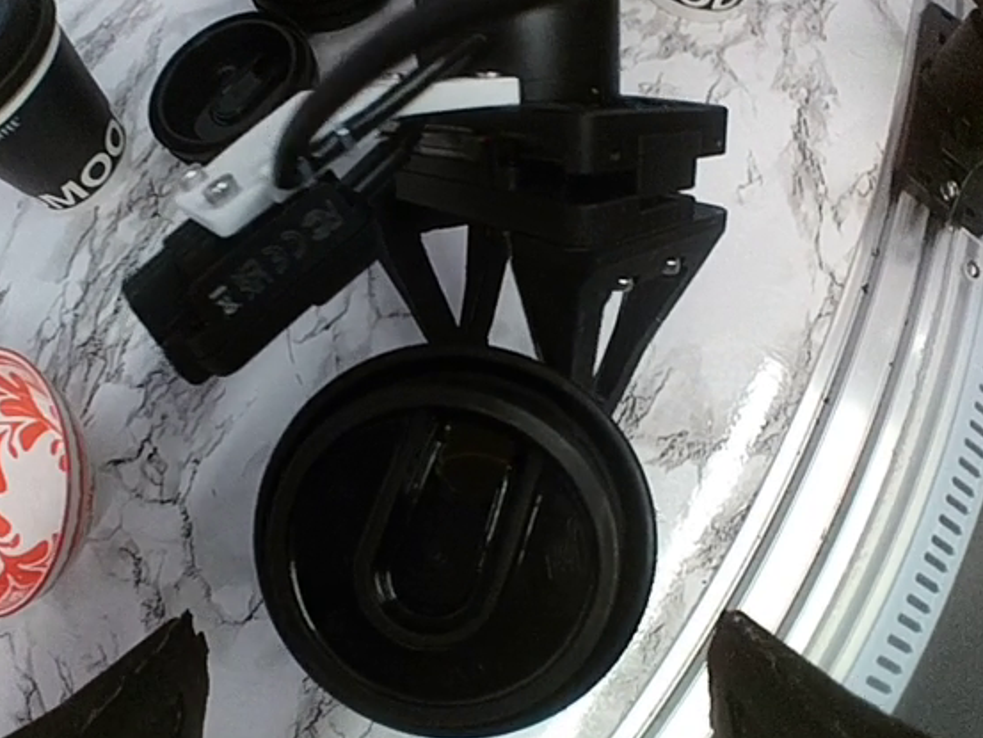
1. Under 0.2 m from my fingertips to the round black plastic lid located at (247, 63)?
No
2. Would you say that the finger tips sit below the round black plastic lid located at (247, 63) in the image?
Yes
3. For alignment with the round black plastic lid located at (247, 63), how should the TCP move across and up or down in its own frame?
Left 0.109 m and up 0.106 m
